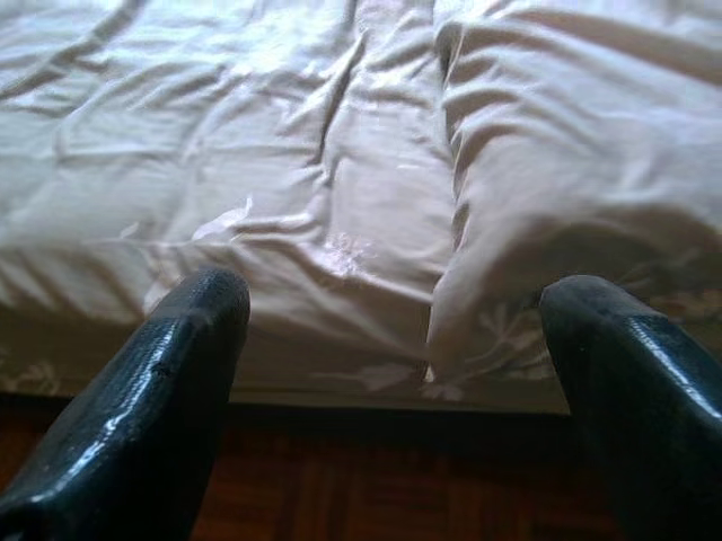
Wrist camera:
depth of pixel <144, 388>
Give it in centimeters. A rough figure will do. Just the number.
6

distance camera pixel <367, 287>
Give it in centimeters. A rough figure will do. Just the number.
39

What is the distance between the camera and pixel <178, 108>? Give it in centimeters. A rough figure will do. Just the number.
49

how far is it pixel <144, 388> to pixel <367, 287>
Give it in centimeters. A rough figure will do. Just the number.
33

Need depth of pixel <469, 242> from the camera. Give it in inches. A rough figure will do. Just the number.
13

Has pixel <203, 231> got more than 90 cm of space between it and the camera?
no

